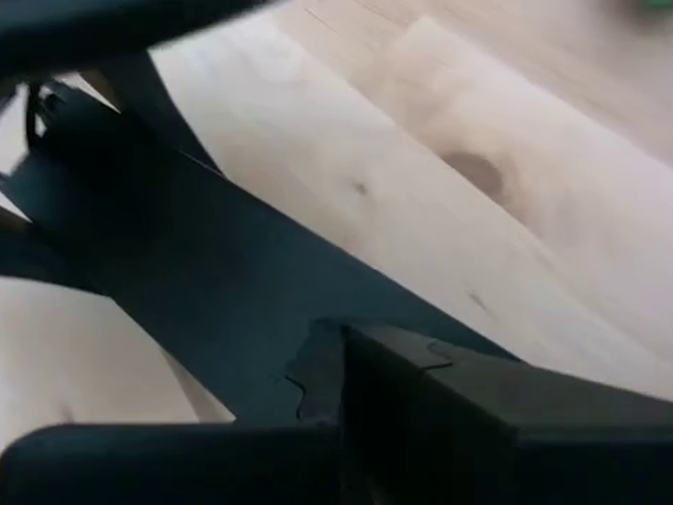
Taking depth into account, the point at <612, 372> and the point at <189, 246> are eleven centimetres apart.
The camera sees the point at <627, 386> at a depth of twelve centimetres.
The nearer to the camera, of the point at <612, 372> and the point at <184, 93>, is the point at <612, 372>.
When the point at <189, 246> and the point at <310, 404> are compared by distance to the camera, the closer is the point at <310, 404>.
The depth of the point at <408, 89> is fifteen centimetres.
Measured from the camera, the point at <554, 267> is twelve centimetres away.
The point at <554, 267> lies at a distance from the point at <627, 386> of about three centimetres.
